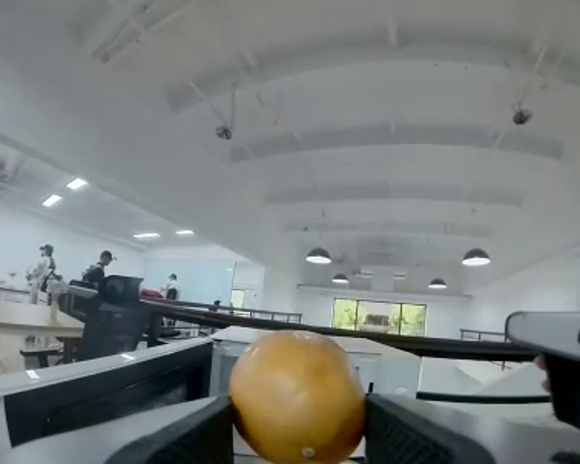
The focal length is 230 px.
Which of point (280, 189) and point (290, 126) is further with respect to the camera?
point (280, 189)

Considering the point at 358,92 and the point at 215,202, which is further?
the point at 215,202

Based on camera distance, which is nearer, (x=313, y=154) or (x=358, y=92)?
(x=358, y=92)

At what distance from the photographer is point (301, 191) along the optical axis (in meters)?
5.081

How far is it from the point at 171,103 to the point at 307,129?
2.024 metres

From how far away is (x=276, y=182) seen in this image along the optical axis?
4.886m

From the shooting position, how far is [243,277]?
5.930 meters

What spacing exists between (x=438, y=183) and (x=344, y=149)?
1924 millimetres

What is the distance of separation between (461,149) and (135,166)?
4627mm

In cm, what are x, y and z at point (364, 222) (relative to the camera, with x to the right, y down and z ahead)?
(180.4, -27.5, 552.1)

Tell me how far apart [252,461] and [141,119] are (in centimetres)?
365.6

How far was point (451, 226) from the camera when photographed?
4.749 meters

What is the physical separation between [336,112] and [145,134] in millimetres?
2594

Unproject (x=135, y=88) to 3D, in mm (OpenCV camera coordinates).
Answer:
(-1971, -1952, 2571)

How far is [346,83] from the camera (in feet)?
8.768

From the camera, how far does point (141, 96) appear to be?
271.2 centimetres

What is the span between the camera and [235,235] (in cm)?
463.2

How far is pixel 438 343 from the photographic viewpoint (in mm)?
712

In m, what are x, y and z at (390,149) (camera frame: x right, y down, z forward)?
(1.592, -1.366, 3.559)

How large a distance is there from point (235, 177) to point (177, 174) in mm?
1397

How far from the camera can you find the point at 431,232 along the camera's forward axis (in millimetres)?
4888
